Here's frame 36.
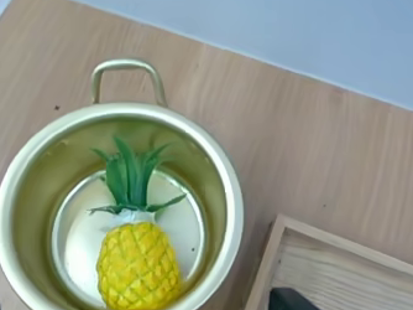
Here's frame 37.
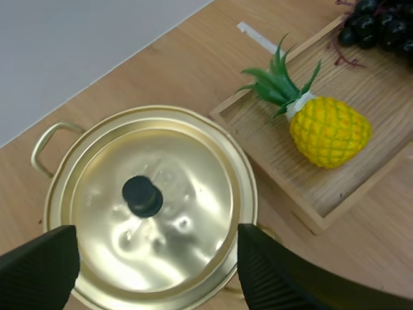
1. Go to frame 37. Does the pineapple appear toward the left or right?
right
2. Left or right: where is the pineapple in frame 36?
left
